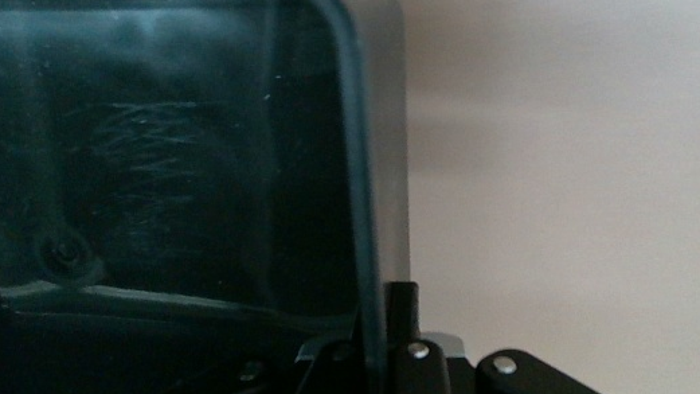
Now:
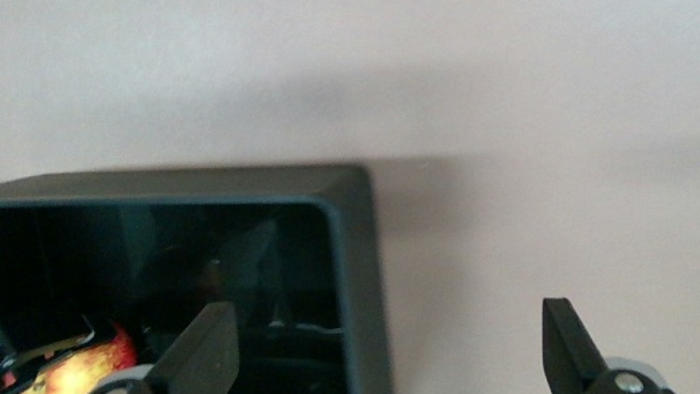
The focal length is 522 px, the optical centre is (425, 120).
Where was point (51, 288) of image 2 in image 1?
out of view
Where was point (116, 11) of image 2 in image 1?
out of view
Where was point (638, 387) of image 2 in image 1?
on the gripper
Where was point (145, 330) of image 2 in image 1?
out of view
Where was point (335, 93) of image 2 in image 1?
out of view
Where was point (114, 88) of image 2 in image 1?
out of view
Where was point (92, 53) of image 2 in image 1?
out of view
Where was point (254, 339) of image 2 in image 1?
out of view
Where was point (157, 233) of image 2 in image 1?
out of view
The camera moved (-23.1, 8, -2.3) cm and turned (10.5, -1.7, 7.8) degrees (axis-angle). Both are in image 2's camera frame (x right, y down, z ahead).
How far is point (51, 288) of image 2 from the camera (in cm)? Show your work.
Match in image 1: out of view, so can't triangulate
Estimated depth ≈ 41.1 cm
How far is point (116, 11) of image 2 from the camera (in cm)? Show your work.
Match in image 1: out of view, so can't triangulate
Estimated depth ≈ 38.4 cm
